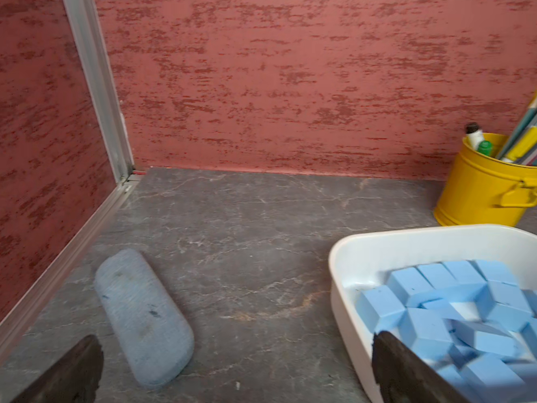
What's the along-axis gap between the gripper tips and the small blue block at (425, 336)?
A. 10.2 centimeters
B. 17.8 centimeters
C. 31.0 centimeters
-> A
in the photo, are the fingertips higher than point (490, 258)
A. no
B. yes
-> A
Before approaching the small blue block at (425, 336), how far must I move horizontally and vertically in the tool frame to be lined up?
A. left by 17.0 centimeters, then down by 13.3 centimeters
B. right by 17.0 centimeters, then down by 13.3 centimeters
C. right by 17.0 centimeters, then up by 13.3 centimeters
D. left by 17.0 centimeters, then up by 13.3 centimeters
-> B
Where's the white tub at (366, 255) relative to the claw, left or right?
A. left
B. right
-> B
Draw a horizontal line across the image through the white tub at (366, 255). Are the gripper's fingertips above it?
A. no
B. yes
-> A
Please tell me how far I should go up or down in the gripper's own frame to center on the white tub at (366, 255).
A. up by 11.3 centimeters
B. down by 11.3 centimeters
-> B
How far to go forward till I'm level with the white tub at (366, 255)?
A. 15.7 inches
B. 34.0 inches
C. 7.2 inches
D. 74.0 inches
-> C
